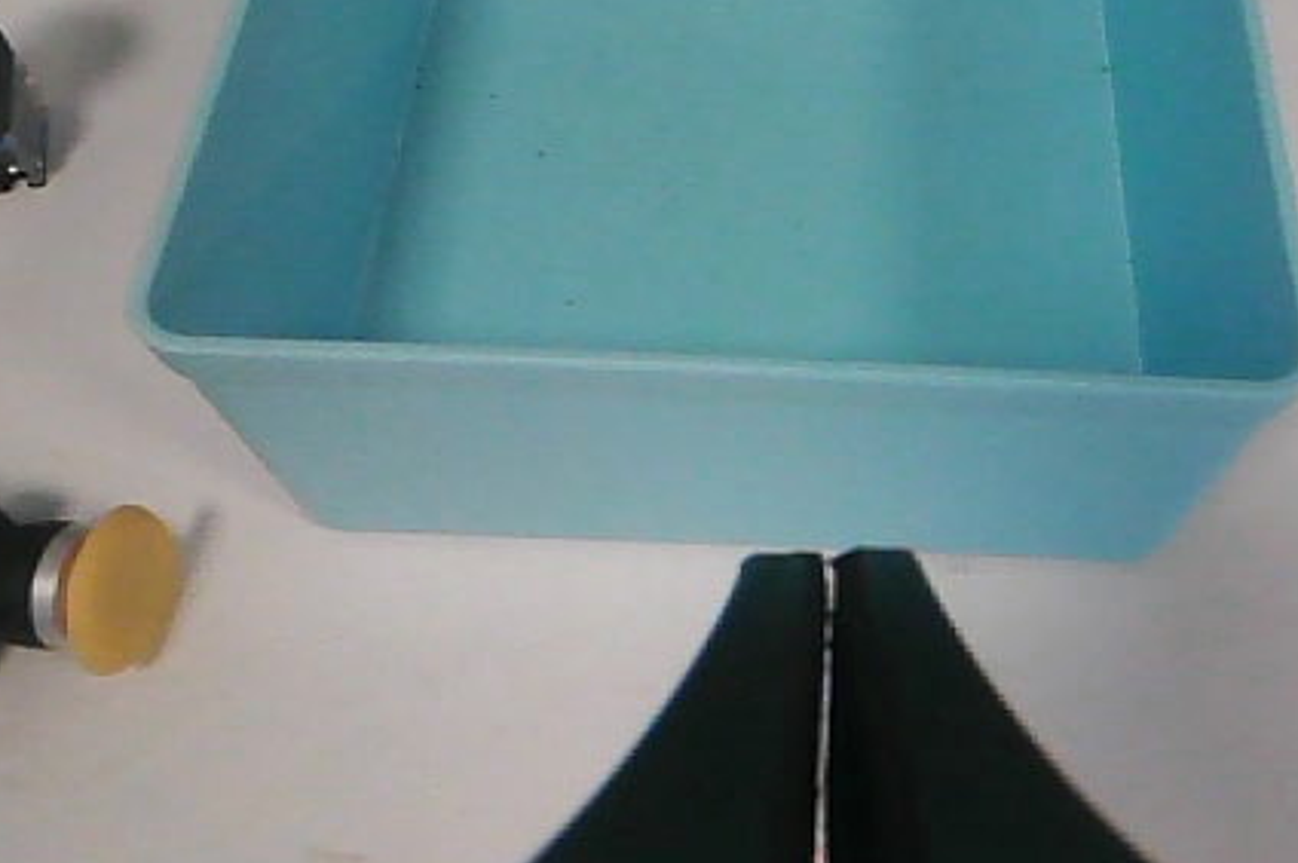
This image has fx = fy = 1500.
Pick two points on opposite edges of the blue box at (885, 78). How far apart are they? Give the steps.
Actual span ≈ 23.3 cm
Edge pixels: (218, 78), (1262, 78)
Span in the image = 1262 - 218 = 1044 px
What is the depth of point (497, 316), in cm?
41.4
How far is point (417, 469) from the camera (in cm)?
34.6
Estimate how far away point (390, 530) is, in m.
0.383
